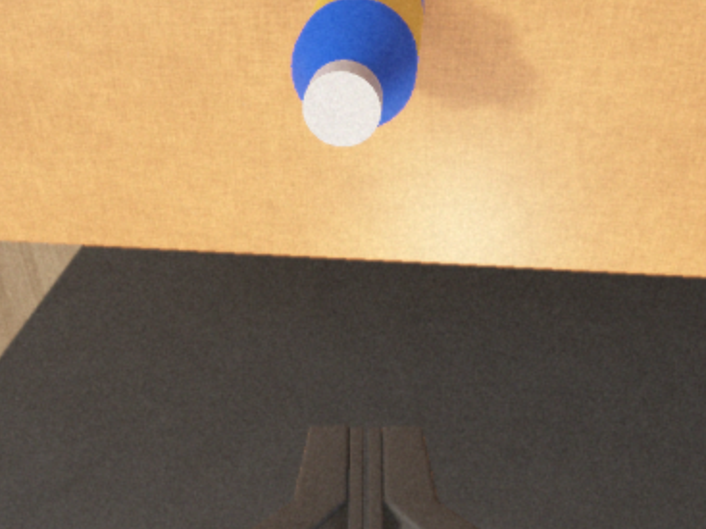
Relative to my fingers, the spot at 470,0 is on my right.
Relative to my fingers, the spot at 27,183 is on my left.
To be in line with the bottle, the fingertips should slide 0.3 centimetres left.
